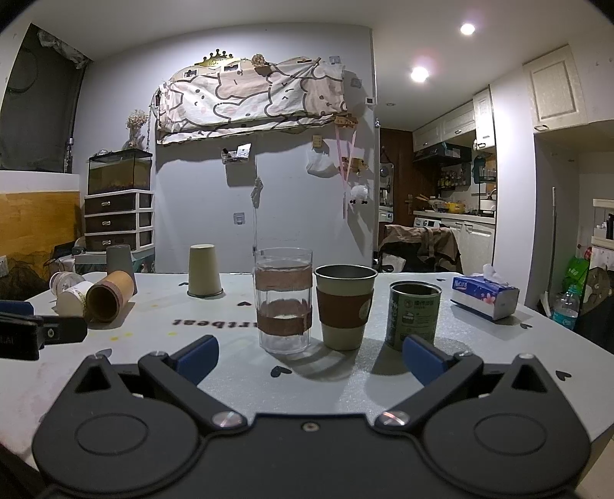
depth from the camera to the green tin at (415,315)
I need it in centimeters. 34.0 centimeters.
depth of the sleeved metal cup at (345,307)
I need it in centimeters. 34.4 centimeters.
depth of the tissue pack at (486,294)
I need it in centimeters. 43.7 centimeters.
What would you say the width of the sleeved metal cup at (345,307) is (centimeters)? 6.6 centimeters.
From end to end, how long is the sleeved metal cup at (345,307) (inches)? 4.7 inches.
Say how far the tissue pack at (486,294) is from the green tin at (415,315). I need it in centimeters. 20.3 centimeters.
